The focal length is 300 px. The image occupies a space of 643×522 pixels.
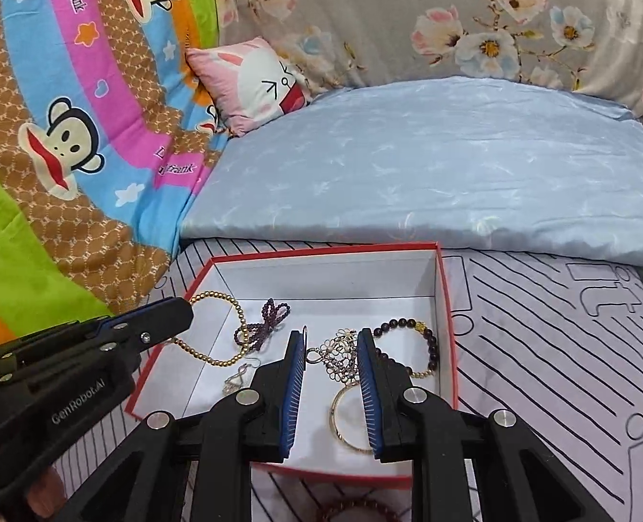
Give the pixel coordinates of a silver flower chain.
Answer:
(342, 357)

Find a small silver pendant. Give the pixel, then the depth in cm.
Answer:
(239,379), 24.9 cm

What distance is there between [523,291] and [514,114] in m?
0.578

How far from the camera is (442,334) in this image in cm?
20.8

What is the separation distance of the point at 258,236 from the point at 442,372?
293mm

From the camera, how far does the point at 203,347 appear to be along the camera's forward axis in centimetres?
27.4

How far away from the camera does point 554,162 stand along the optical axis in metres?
0.355

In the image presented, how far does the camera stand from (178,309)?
0.474ft

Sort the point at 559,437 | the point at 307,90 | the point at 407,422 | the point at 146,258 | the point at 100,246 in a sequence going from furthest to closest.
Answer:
the point at 307,90
the point at 146,258
the point at 100,246
the point at 559,437
the point at 407,422

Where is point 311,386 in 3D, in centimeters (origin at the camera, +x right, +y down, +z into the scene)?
(-0.9, 10.4, 23.0)

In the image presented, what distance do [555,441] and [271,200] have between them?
439mm

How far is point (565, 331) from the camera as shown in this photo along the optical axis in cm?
19.4

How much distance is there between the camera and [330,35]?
79.7 centimetres

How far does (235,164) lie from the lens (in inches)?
23.59

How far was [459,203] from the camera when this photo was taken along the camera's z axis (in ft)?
1.038

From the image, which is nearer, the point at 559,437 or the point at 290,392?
the point at 290,392

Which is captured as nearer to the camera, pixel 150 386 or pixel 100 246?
pixel 150 386

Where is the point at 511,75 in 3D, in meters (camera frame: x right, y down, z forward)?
(0.623, -0.625, 0.692)

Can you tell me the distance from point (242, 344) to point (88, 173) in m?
0.453
